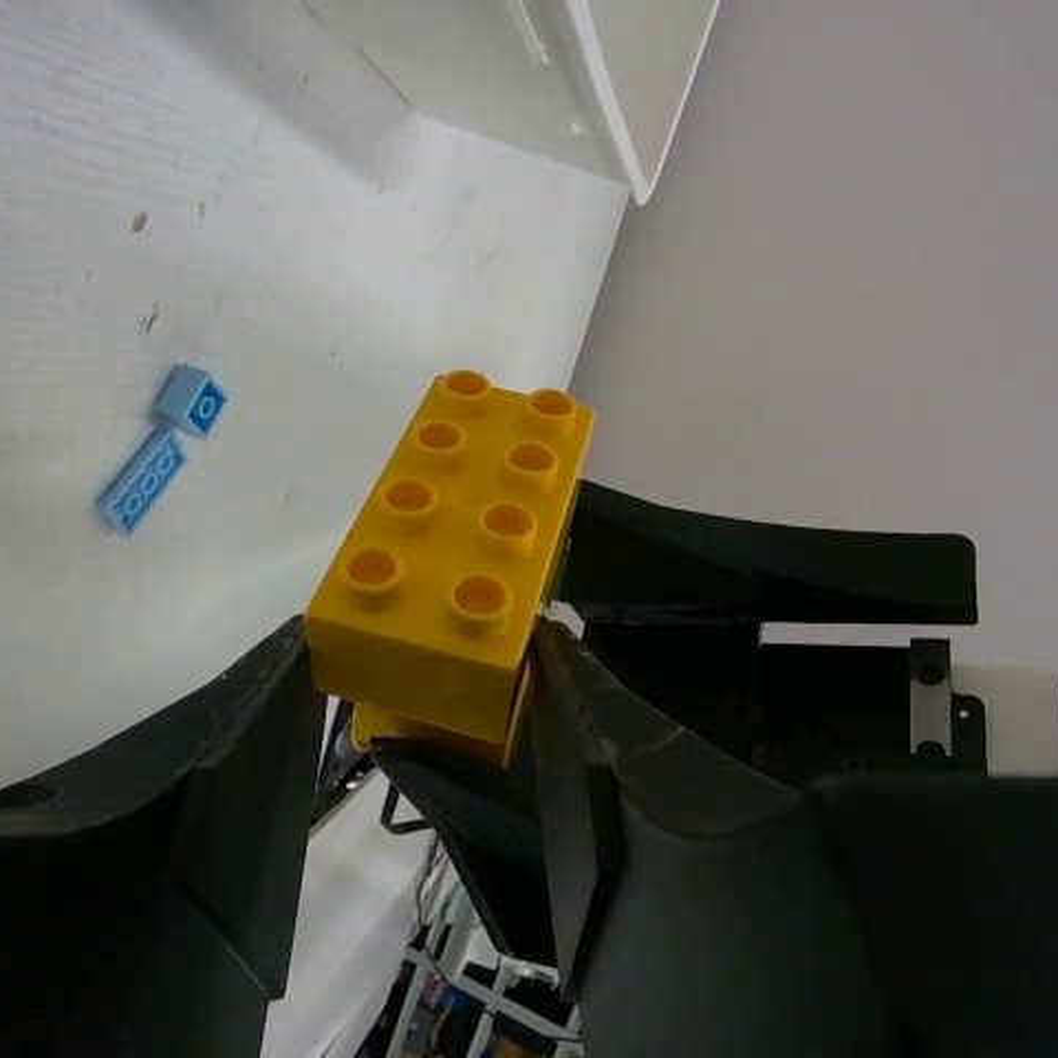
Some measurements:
Of the statements the small light blue plastic brick at pixel (153,468) is nearer or the yellow two-by-four brick at pixel (422,611) is nearer, regarding closeness to the lens, which one is an error?
Answer:
The small light blue plastic brick is nearer
Switching this landscape shot to portrait by rotating it 90 degrees to the left, is the yellow two-by-four brick at pixel (422,611) above or below the small light blue plastic brick at pixel (153,468)?
Answer:
Above
To get the small light blue plastic brick at pixel (153,468) sharp after focusing on the yellow two-by-four brick at pixel (422,611), would the focus have to move closer in?
Answer:
No
If this photo were flipped horizontally, which side of the small light blue plastic brick at pixel (153,468) would the yellow two-by-four brick at pixel (422,611) appear on, right or left?
Answer:
Left
